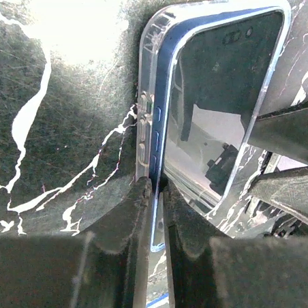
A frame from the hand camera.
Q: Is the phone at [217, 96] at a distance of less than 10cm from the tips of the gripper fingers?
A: Yes.
